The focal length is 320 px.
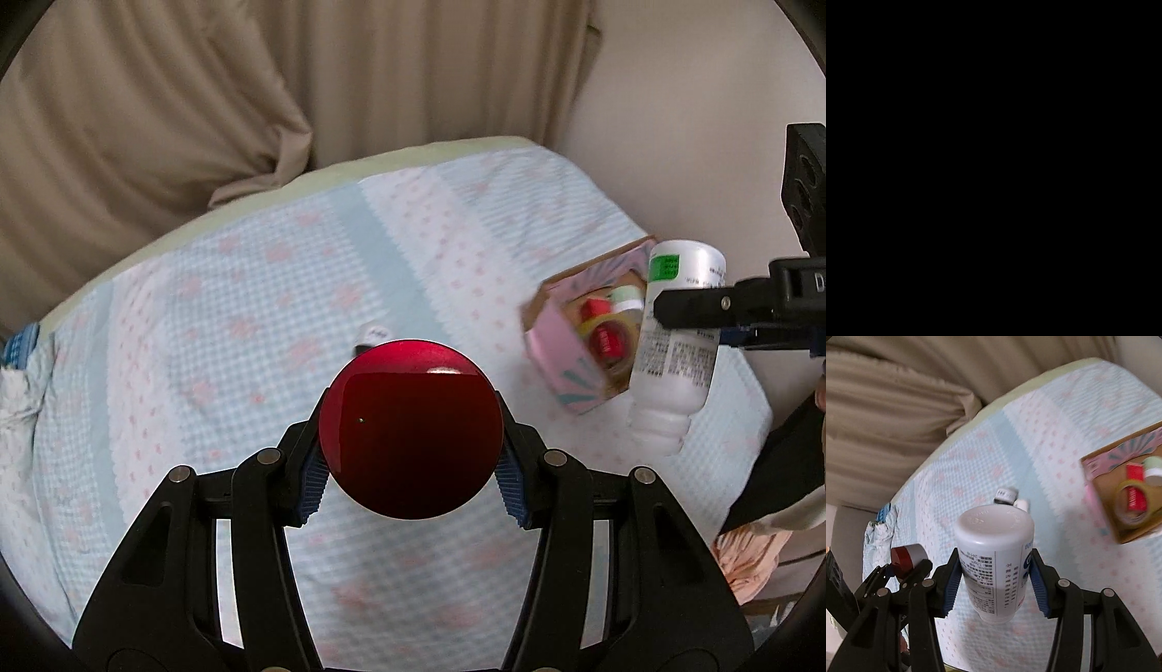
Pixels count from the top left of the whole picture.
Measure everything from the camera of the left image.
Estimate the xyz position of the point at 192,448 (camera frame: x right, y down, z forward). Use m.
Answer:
(-0.304, 0.177, 0.330)

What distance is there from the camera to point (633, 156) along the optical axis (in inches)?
26.05

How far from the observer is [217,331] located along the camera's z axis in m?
0.429

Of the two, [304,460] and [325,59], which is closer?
[304,460]

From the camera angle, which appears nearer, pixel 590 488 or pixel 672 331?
pixel 590 488

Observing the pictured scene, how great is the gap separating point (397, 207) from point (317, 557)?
586mm

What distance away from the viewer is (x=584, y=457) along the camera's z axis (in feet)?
1.157

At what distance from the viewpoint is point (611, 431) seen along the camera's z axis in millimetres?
368

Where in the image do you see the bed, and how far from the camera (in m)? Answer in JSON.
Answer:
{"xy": [232, 321], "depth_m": 0.441}

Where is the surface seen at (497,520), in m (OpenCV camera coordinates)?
(0.100, 0.237, 0.312)

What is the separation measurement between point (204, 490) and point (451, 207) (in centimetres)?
60.5

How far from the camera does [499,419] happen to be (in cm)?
9.1

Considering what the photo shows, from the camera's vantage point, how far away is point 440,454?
8.8cm

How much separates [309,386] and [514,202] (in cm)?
52.7

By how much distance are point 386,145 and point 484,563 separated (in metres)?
0.897

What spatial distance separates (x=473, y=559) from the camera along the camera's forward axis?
285 mm

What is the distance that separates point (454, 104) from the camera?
2.437 ft

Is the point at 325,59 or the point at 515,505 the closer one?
the point at 515,505
